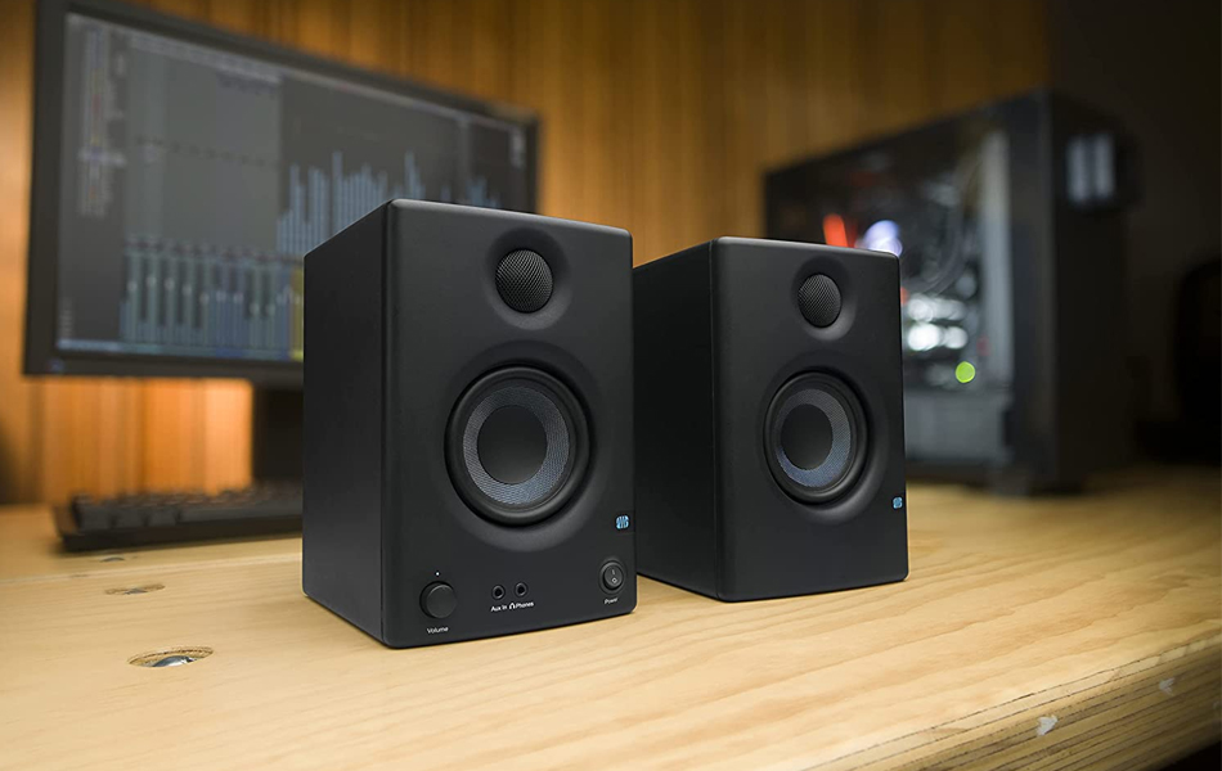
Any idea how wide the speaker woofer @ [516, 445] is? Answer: 8.2 centimeters
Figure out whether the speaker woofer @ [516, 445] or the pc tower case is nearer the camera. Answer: the speaker woofer
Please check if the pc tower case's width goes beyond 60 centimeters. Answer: no
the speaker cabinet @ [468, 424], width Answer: 16.6 centimeters
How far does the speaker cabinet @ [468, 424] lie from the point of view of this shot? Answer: 55.5 centimeters
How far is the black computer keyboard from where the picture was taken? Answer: 78.8 centimeters
